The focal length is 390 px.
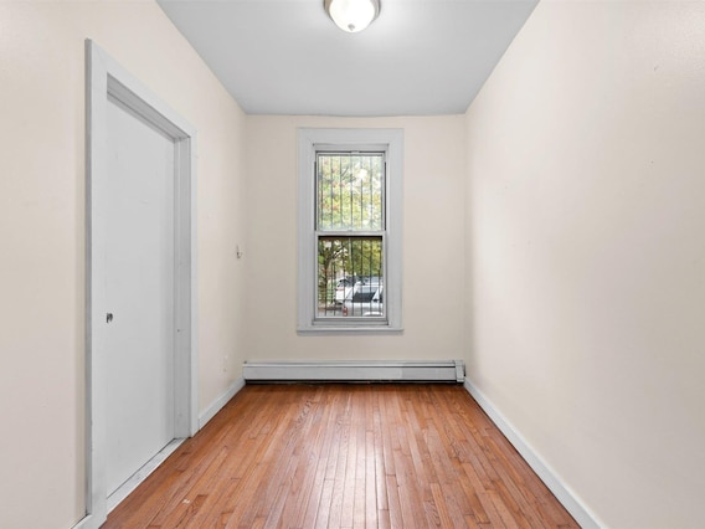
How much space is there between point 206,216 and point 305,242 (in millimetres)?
1130

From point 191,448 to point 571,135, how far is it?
281 cm

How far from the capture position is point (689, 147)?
1.17m

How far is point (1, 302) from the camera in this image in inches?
52.4

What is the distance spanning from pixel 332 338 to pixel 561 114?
9.11ft

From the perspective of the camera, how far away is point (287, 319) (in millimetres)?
3928

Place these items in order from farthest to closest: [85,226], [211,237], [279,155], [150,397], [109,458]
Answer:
[279,155] → [211,237] → [150,397] → [109,458] → [85,226]

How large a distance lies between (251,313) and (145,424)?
1652mm

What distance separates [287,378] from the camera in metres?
3.86

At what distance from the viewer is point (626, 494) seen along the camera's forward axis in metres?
1.45

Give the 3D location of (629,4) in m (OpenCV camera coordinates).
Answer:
(1.02, -0.96, 1.42)

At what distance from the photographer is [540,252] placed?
217 cm

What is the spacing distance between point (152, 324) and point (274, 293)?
1.56 metres

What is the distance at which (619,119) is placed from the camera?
4.85 ft

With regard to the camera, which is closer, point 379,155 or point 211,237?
point 211,237

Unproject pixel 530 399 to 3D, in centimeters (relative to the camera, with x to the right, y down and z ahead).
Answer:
(106, 80, 229)

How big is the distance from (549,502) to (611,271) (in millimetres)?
1190

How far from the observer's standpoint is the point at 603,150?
5.19 feet

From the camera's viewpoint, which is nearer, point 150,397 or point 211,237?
point 150,397

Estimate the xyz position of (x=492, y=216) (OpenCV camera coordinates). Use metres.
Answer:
(1.09, -0.37, 3.03)

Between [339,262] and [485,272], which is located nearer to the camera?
[485,272]

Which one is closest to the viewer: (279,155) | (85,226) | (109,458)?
(85,226)

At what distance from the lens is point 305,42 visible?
2604mm
